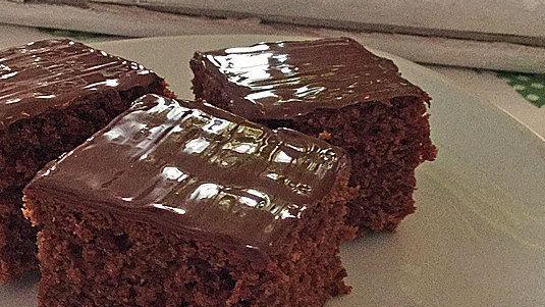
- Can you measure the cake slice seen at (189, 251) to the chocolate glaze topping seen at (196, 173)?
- 21 mm
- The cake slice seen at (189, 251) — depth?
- 262 mm
